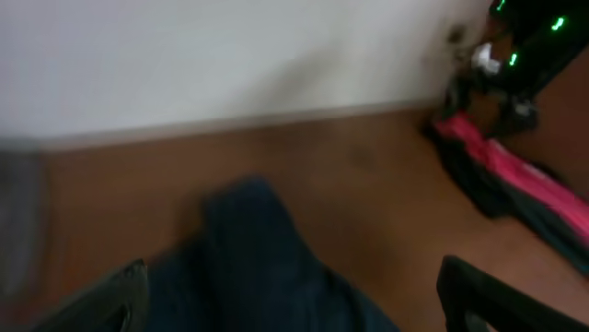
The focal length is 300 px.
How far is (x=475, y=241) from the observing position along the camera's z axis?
21.57 inches

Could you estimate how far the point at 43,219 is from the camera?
371mm

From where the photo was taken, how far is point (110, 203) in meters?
0.412

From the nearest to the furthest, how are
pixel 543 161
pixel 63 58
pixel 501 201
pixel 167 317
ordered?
pixel 167 317 < pixel 63 58 < pixel 501 201 < pixel 543 161

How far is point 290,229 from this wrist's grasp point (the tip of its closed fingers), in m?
0.351

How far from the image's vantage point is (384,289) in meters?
0.427

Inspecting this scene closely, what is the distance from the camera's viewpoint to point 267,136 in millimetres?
613

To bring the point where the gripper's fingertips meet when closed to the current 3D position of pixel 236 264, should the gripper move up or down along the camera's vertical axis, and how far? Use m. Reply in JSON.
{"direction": "down", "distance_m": 0.090}

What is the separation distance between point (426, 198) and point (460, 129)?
0.938 ft

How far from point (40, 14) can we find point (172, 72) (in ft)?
0.568

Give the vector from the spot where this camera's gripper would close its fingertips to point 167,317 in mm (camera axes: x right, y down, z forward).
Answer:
(-137, 129, 225)

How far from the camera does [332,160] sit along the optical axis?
2.019 ft

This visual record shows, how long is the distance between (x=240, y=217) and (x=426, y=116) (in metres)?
0.699

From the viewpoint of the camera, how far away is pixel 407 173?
0.649 m

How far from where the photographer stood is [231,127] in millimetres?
604

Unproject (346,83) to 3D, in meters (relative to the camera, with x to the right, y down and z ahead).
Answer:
(0.125, -0.205, 0.737)

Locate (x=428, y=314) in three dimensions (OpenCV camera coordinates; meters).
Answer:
(0.186, 0.206, 0.416)

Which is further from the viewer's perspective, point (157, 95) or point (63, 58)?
point (157, 95)

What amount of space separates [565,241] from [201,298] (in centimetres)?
70.8

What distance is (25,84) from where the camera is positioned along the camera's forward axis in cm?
40.3

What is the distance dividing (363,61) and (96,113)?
565 millimetres

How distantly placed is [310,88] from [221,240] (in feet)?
1.379

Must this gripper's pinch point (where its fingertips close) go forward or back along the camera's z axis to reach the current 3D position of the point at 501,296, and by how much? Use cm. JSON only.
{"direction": "back", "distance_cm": 2.8}

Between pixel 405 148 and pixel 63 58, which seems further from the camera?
pixel 405 148

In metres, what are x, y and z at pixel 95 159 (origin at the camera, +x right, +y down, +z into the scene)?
(-0.311, -0.012, 0.459)

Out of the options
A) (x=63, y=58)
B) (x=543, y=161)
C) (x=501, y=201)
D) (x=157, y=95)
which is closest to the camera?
(x=63, y=58)
